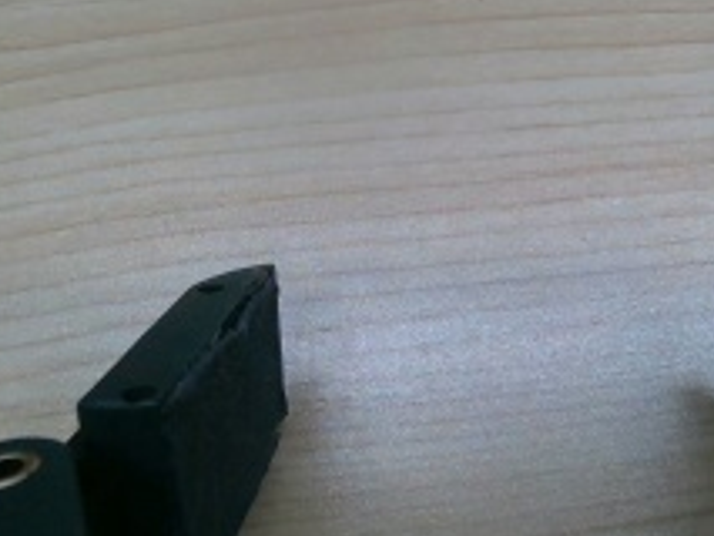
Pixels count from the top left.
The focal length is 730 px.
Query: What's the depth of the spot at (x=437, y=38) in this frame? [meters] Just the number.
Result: 0.145
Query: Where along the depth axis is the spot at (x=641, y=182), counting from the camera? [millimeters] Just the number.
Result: 123
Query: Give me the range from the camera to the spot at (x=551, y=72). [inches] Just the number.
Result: 5.4
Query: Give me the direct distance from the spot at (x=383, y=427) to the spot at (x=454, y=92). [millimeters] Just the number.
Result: 66
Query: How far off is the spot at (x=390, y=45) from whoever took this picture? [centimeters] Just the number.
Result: 14.5
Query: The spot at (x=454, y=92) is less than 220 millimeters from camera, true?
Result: Yep
